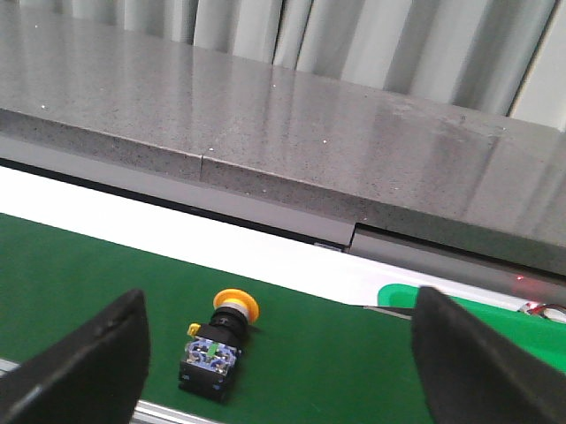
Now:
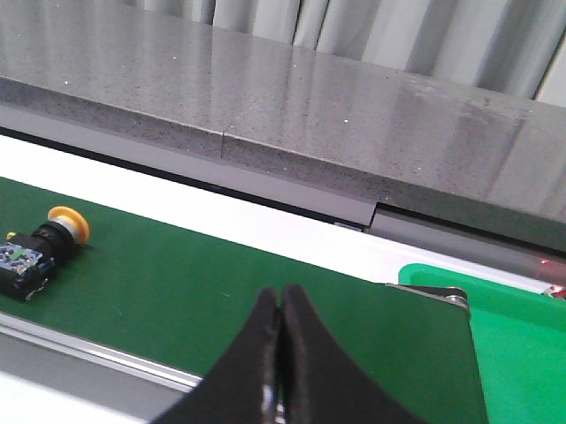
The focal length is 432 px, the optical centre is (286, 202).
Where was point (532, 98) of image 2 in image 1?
[507, 115]
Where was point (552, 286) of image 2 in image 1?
[528, 303]
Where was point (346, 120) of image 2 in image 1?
[325, 141]
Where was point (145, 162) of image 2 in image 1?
[123, 186]
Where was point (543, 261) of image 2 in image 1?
[519, 277]
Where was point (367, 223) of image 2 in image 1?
[347, 242]
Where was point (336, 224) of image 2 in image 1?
[316, 245]
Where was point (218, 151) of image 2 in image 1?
[197, 174]
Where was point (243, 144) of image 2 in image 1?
[222, 167]
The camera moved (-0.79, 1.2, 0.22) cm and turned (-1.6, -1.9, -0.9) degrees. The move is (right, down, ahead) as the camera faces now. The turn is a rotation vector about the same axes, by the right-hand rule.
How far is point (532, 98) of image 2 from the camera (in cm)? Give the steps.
In image 1: (507, 115)
Lens distortion: small
With the camera's turn undone = (507, 115) rotated by (1.6, 1.9, 0.9) degrees = (528, 104)
Shift in y = 104 - 98 = 6 px, too small to triangulate
Depth by eye ~ 92.4 cm
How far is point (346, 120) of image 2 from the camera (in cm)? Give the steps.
In image 1: (325, 141)
Lens distortion: small
With the camera's turn undone = (325, 141) rotated by (1.6, 1.9, 0.9) degrees = (341, 129)
Shift in y = 129 - 120 = 9 px, too small to triangulate
Depth by eye ~ 65.3 cm
